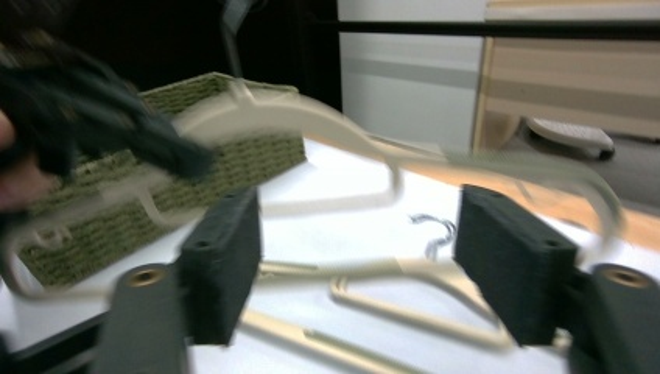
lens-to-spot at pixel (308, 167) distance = 55.0 centimetres
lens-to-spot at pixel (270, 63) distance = 141.6 centimetres
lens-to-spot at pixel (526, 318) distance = 7.2 centimetres
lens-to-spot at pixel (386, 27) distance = 122.9 centimetres
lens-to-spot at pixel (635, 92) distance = 109.6 centimetres
